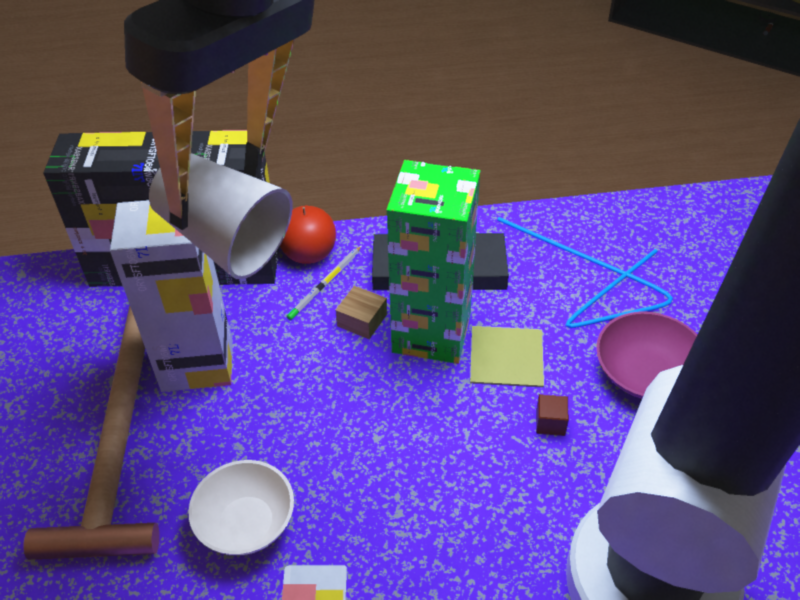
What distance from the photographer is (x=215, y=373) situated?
0.885m

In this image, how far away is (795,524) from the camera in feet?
2.590

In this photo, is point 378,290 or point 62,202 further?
point 378,290

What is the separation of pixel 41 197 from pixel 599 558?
1.816 metres

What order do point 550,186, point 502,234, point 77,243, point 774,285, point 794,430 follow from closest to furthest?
1. point 774,285
2. point 794,430
3. point 77,243
4. point 502,234
5. point 550,186

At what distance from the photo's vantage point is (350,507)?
0.807m

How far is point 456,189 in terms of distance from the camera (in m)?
0.794

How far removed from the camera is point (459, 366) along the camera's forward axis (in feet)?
3.001

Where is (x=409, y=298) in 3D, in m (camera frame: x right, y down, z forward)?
(0.009, -0.001, 0.858)

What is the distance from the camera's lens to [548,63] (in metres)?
2.504

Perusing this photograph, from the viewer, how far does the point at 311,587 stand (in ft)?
2.480

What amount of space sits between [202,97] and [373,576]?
1908mm

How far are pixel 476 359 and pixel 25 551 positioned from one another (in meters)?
0.458

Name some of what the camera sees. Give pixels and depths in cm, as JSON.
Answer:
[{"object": "block", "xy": [361, 312], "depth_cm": 93.0}, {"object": "tile", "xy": [507, 356], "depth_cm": 91.8}]

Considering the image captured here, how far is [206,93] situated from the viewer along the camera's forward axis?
243.1cm

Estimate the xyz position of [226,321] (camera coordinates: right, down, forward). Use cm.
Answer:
(-17.9, 2.2, 90.8)

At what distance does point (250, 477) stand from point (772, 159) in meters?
1.829

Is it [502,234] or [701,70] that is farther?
[701,70]
